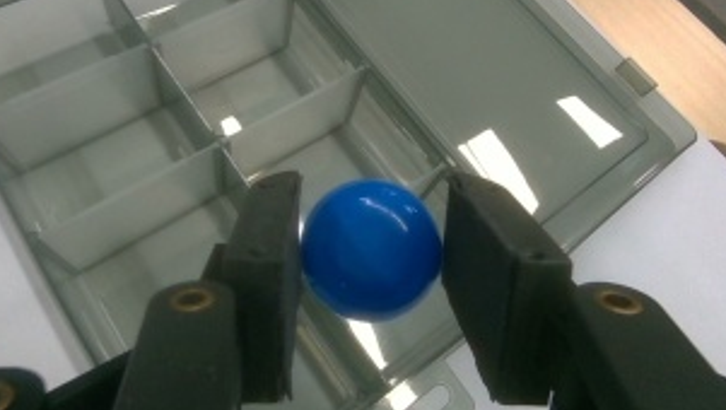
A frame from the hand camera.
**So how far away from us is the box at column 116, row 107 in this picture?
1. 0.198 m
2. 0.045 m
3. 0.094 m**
1

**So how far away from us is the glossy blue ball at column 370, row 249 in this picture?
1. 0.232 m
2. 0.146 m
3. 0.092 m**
3

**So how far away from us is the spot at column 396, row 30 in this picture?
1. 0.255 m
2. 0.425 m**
1

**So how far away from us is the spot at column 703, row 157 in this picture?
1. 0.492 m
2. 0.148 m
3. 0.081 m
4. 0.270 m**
4

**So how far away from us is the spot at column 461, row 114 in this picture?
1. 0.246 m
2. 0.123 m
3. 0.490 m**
1

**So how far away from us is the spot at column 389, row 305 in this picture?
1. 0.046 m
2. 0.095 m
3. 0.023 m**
2

